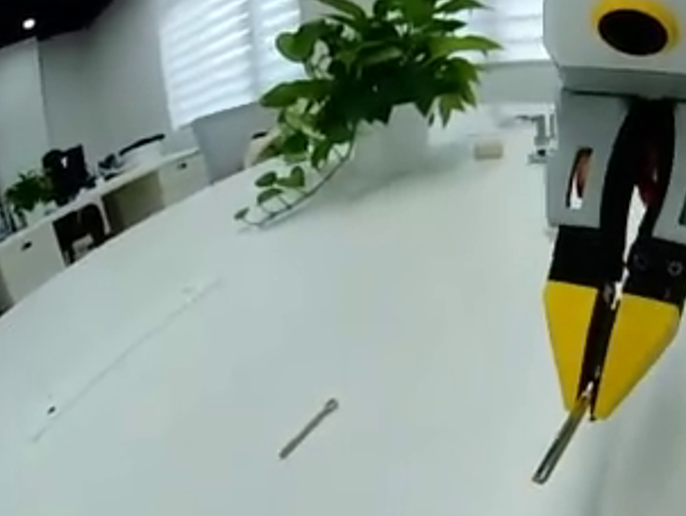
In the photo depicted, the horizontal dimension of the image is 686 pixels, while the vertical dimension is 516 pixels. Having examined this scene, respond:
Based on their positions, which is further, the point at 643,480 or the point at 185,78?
the point at 185,78

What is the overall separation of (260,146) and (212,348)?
4.233ft

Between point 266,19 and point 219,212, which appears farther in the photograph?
point 266,19

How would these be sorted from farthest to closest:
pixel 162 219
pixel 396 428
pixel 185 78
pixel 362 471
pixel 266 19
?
pixel 185 78 > pixel 266 19 > pixel 162 219 > pixel 396 428 > pixel 362 471

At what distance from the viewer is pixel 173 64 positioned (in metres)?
3.748

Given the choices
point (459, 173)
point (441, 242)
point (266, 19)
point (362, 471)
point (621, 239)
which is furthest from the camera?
point (266, 19)

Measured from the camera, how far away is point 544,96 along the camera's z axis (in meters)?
2.113

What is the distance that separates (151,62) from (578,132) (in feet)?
15.022

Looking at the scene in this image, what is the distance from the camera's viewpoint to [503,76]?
220.6cm

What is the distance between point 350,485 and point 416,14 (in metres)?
0.754

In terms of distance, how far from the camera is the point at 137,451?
0.304 m

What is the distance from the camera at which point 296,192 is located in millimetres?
843

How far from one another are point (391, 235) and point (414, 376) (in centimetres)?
28.2

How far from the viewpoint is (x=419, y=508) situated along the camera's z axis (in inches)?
8.04

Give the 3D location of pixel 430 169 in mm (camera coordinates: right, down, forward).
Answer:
(154, -164, 870)

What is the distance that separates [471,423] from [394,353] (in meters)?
0.096

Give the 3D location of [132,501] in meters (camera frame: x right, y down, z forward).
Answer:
(-0.147, 0.138, 0.260)

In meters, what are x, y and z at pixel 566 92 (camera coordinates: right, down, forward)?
(0.086, -0.072, 0.176)

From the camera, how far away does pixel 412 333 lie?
0.352 m

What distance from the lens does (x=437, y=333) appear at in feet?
1.128

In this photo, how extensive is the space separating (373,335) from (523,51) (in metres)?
2.206

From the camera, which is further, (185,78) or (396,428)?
(185,78)

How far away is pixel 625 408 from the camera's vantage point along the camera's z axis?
8.72 inches
